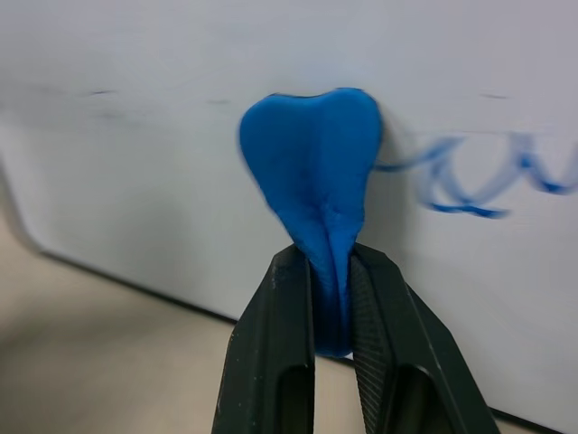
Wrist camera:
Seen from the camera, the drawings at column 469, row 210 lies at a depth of 98 mm.
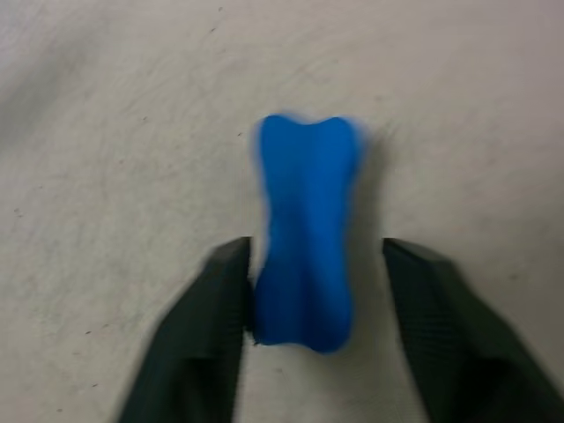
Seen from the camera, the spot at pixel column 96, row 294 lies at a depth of 131 mm.
